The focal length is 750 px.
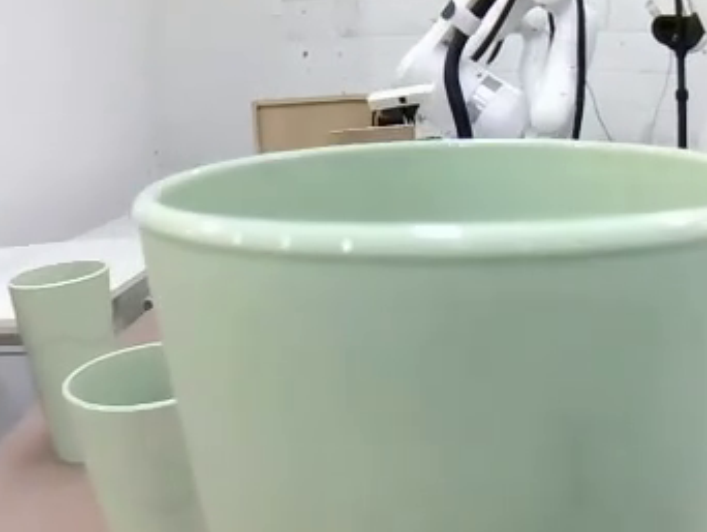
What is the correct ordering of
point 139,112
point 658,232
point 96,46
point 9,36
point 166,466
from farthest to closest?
point 139,112, point 96,46, point 9,36, point 166,466, point 658,232

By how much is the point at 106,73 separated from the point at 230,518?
311.6cm

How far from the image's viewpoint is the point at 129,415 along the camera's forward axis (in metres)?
0.317

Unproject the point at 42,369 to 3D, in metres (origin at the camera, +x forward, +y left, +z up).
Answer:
(0.582, 0.258, -0.082)

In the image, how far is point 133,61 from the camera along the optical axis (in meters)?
3.191

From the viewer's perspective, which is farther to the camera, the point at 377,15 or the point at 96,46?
the point at 377,15

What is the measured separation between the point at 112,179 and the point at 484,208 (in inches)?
119.56

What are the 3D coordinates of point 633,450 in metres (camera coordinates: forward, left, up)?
(0.063, -0.025, -0.016)

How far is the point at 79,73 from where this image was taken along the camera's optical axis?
2664 millimetres

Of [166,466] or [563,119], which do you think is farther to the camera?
[563,119]

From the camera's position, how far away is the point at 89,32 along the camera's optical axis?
2754 millimetres

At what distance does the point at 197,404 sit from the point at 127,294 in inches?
51.29

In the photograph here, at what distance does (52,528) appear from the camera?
1.661ft

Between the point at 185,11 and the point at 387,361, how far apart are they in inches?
146.54

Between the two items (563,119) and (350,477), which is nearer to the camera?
(350,477)

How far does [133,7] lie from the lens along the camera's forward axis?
3.179m

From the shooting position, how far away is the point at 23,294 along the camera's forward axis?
22.07 inches

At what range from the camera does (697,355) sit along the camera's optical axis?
0.062 m

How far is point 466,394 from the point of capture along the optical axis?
60mm

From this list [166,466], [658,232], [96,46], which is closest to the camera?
[658,232]

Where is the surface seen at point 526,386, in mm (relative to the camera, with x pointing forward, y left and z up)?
(59, -14, -10)

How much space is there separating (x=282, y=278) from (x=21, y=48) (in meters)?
2.550
